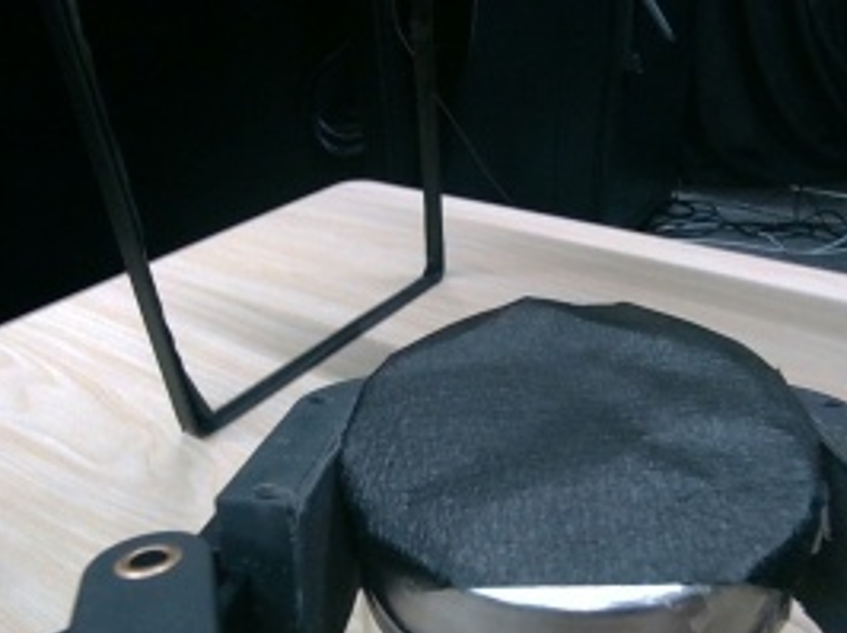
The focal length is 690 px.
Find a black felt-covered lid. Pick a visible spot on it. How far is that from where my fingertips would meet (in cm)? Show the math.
Where the fingertips would meet: at (559, 421), depth ≈ 11.2 cm
Black felt-covered lid: at (584, 446), depth ≈ 6.4 cm
Forward = object depth − fingertip depth = 6.4 − 11.2 = -4.8 cm
Right of the fingertips ≈ -0.2 cm
Down from the fingertips ≈ 0.0 cm
Distance = √(forward² + right² + down²) = √((-4.8)² + (-0.2)² + 0.0²) = 4.8 cm
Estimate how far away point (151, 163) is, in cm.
120.7
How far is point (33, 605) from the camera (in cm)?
24.4
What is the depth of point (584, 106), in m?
1.61
